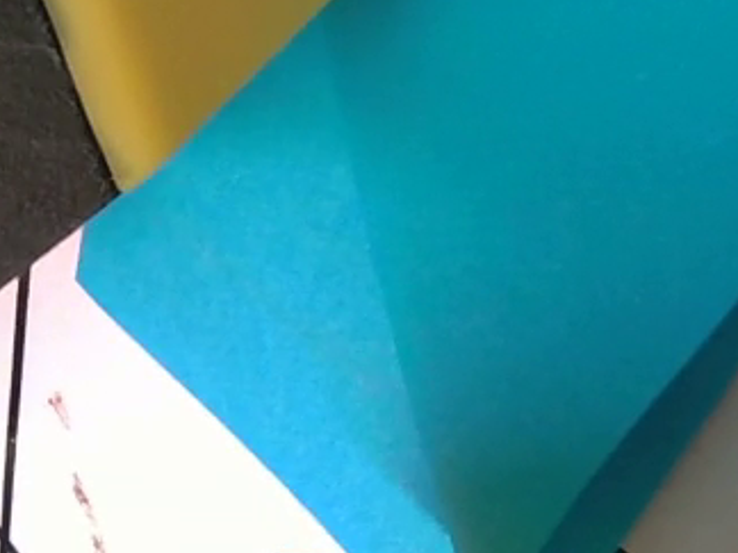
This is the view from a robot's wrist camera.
point-to-point distance the spot at pixel (556, 196)–the spot at pixel (299, 310) (centimetres)	4.0
range to the spot at pixel (611, 246) (centimetres)	8.5
the spot at pixel (299, 310) depth value (centimetres)	11.5
the spot at pixel (518, 180) or the spot at pixel (212, 164) farther away	spot at pixel (212, 164)
